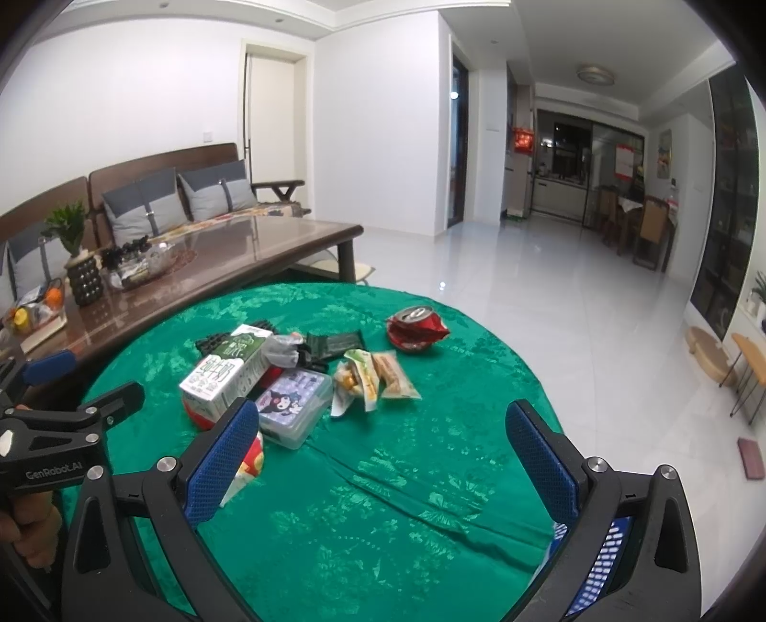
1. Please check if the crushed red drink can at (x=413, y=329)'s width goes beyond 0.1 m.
no
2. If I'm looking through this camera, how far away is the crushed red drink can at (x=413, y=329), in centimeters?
about 39.2 cm
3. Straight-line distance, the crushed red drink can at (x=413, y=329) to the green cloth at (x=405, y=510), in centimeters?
about 23.6 cm
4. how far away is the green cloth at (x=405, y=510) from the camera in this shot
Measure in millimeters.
about 204 mm
